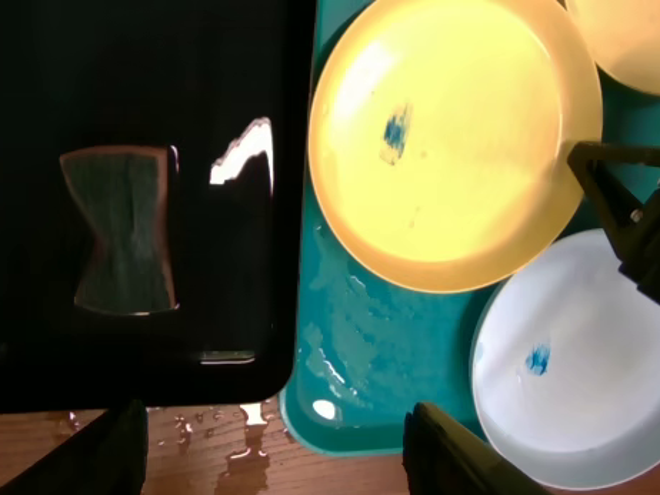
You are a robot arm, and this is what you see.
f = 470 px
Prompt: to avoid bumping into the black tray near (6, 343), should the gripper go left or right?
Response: right

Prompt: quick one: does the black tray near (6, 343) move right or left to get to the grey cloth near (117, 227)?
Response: right

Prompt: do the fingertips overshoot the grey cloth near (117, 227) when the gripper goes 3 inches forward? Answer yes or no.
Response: No

